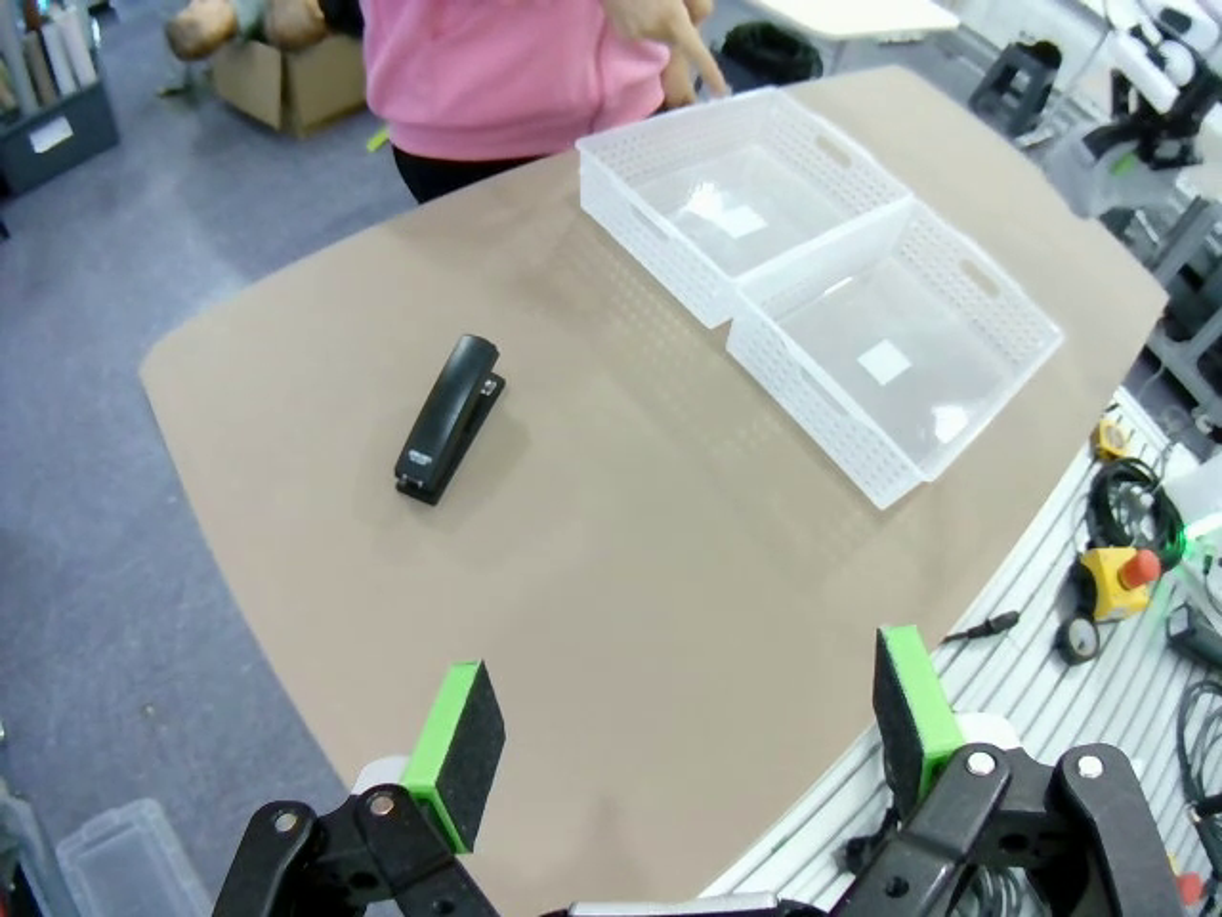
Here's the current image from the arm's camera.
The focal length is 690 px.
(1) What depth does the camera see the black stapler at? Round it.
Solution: The black stapler appears at a camera distance of 18 inches.
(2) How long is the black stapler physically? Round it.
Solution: The maximum extent of the black stapler is roughly 5 inches.
